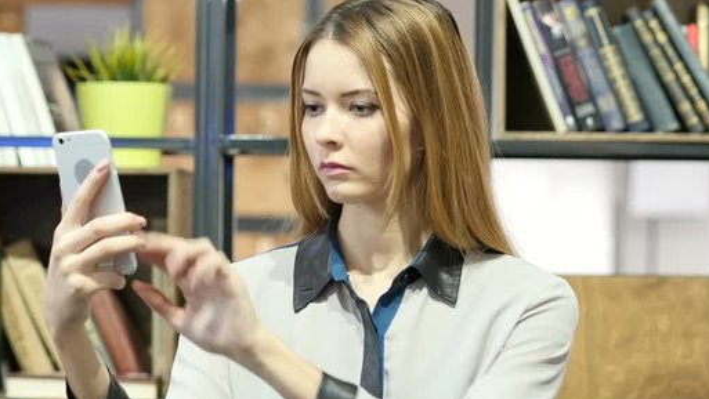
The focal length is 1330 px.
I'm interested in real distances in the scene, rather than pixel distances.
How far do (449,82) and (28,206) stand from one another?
1.48 meters

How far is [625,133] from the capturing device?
2.48m

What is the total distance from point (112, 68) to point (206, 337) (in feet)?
4.89

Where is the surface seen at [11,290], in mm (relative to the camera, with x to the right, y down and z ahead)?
(-665, 177, 2577)

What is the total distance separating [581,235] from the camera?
5.49m

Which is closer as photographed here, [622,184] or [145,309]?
[145,309]

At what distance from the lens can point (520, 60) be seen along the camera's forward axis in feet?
8.71

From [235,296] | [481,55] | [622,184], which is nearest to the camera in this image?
[235,296]

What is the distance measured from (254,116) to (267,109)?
0.06m

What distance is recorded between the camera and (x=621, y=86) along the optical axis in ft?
8.16

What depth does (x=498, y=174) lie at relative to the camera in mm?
5260

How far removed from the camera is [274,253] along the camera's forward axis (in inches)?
69.1

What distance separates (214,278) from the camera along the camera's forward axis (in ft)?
3.89

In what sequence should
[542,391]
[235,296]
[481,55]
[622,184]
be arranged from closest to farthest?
[235,296]
[542,391]
[481,55]
[622,184]

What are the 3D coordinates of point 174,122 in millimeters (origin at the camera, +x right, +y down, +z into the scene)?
(-759, -327, 5611)

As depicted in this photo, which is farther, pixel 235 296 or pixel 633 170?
pixel 633 170

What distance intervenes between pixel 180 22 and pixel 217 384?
162 inches

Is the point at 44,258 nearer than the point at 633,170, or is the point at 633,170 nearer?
the point at 44,258

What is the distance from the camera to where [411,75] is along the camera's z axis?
1.58m

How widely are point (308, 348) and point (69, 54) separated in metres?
4.19

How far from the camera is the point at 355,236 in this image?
168 cm

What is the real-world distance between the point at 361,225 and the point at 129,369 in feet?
3.43

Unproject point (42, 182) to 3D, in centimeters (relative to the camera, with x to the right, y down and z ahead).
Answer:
(-67, -4, 286)
